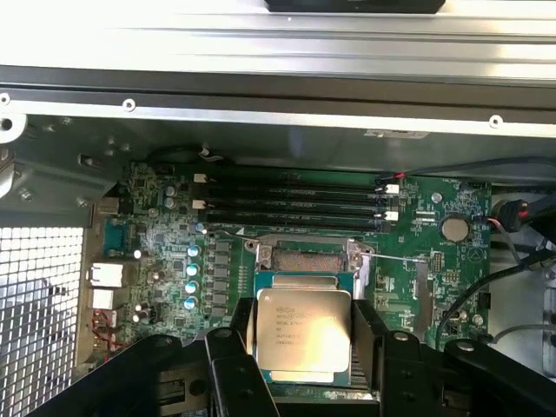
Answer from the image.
**Question:** distance from camera to the round coin battery seen at <456, 228>? Tell me briefly.
**Answer:** The round coin battery seen at <456, 228> sits 27.2 centimetres from the camera.

**Question:** Compute the depth of the point at <99, 43> in camera coordinates. Tell me briefly.
**Answer:** Along the camera's viewing axis, the point at <99, 43> is 32.0 centimetres out.

**Question:** is the camera less than 20 centimetres away from the point at <355, 244>
**Answer:** no

